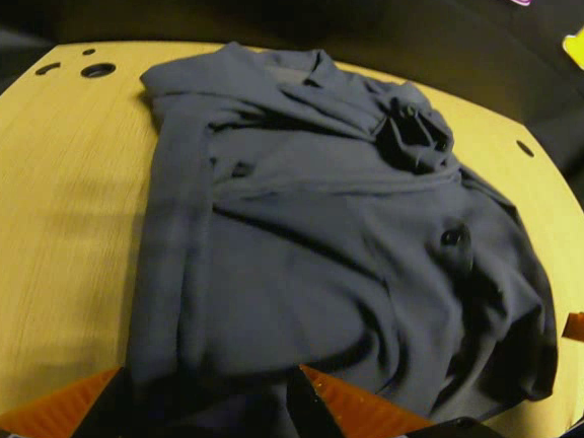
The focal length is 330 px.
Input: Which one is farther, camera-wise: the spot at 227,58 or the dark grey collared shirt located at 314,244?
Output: the spot at 227,58
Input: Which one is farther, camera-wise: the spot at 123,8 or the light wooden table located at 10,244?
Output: the spot at 123,8
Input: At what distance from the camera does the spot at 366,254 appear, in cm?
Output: 24.4 centimetres
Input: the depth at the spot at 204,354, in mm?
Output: 182 millimetres
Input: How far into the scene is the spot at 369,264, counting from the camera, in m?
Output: 0.243 metres
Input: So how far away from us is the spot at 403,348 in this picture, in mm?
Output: 219 millimetres
